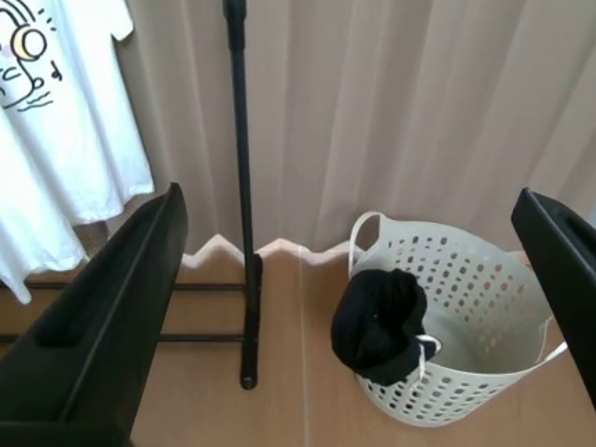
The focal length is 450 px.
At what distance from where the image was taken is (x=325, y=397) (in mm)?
1076

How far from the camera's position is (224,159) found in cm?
115.7

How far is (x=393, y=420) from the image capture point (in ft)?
3.420

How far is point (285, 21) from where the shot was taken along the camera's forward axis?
931 millimetres

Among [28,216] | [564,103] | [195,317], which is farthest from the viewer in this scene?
[195,317]

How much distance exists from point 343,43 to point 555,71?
1.572 feet

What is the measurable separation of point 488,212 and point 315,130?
59.0 centimetres

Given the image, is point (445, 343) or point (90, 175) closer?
point (90, 175)

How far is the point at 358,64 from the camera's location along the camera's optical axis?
949mm

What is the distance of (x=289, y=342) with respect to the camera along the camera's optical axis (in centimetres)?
118.0

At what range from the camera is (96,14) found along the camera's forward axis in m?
0.817

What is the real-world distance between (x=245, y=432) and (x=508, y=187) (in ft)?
3.033

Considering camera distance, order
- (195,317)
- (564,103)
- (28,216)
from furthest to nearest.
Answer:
(195,317), (564,103), (28,216)

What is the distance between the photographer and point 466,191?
1.233 meters

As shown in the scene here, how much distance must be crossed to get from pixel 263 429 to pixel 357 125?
2.403ft

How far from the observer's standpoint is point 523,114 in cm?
104.4

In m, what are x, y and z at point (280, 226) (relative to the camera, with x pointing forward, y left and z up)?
(1.368, 0.051, -0.008)

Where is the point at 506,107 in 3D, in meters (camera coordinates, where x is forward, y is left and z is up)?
(1.030, -0.488, 0.271)

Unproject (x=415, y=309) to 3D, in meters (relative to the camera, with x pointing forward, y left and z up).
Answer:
(0.825, -0.218, -0.158)

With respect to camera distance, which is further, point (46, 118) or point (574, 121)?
point (574, 121)

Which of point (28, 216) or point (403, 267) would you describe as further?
point (403, 267)

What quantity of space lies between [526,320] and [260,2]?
854 mm

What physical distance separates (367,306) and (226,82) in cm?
55.6
